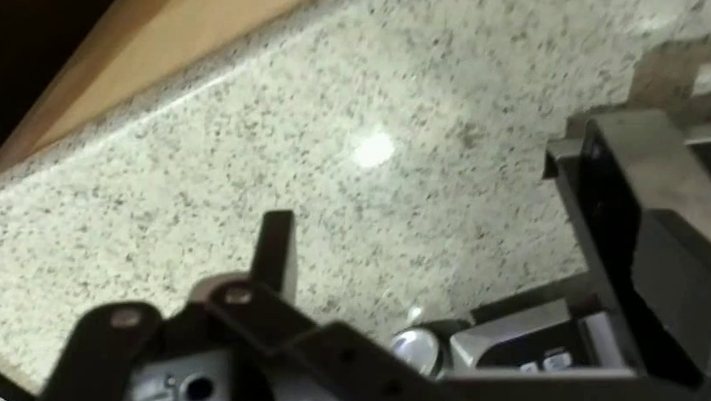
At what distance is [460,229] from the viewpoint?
1.443ft

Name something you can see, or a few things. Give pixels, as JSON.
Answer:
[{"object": "door handle", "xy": [651, 165]}]

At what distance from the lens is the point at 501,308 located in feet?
1.614

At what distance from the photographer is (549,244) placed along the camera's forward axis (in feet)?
1.473

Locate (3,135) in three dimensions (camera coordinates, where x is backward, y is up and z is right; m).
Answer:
(-0.677, 0.070, -0.377)

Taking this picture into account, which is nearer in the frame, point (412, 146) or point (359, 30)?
point (359, 30)

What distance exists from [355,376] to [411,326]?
1.400 feet

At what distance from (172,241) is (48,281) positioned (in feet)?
0.357

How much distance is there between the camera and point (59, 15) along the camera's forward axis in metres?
0.834

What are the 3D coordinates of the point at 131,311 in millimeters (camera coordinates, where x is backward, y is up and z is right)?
(-109, -19, -38)

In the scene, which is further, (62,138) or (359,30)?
(62,138)

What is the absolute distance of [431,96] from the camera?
0.372 metres

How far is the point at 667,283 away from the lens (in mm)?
148

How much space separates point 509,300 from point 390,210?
0.130 m

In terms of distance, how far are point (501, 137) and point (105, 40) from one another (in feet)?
1.817

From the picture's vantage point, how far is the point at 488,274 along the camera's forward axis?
469 mm

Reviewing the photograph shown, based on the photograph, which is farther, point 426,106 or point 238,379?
point 426,106

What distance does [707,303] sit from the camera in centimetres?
13.2
